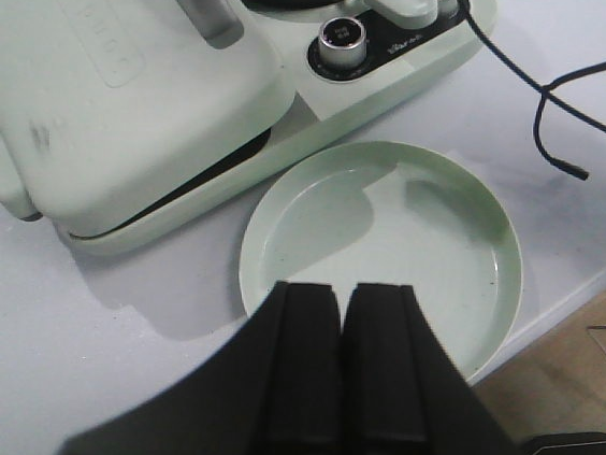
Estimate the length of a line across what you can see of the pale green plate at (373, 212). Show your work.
Real size ≈ 18.2 cm
Edges: (257, 206), (520, 286)
Size in the image = √((520 - 257)² + (286 - 206)²) = 275 px
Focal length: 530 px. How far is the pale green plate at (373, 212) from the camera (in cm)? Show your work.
Depth = focal length · real size / size in the image = 530 · 18.2 / 275 = 35.1 cm
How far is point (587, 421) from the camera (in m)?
1.019
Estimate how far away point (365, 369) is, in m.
0.084
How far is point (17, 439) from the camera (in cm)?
32.1
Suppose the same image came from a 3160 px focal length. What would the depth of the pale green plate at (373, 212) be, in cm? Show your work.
Depth = focal length · real size / size in the image = 3160 · 18.2 / 275 = 209.1 cm
